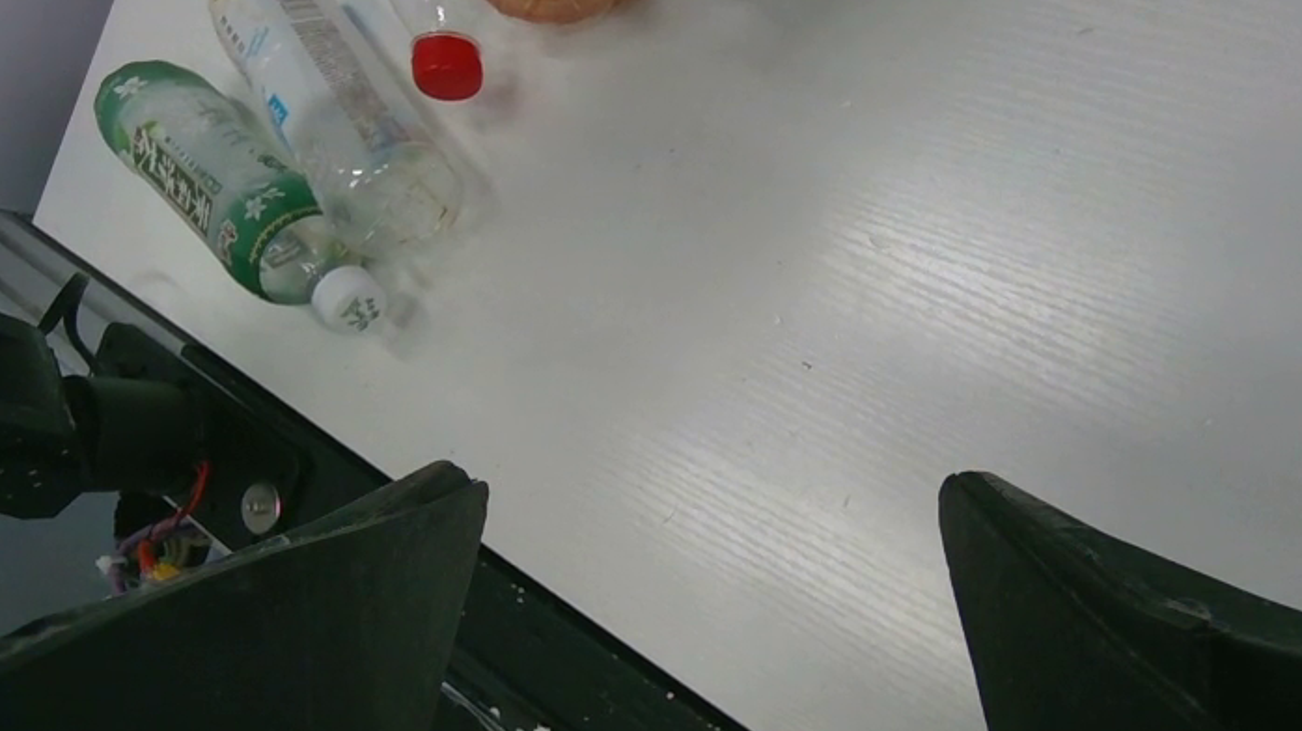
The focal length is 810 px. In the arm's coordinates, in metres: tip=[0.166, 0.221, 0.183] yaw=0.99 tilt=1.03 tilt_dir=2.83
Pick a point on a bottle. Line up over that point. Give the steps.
Bottle: at (181, 135)
Spot straight below the gripper: (900, 474)
Error right in the image ~ -0.356 m
Error up in the image ~ 0.172 m
Image right, in the arm's axes = (cos(yaw), sin(yaw)) = (cos(0.99), sin(0.99)) = (0.549, 0.836)
Image up, in the arm's axes = (-sin(yaw), cos(yaw)) = (-0.836, 0.549)
Move = error right * image right + error up * image up = -0.356 * (0.549, 0.836) + 0.172 * (-0.836, 0.549) = (-0.339, -0.203) m
New position = tip + move = (0.166, 0.221) + (-0.339, -0.203) = (-0.173, 0.018) m
Distance to move = sqrt((-0.339)**2 + (-0.203)**2) = 0.395 m
Lined up before moving (within 0.02 m)? 0.395 >= 0.02, so no
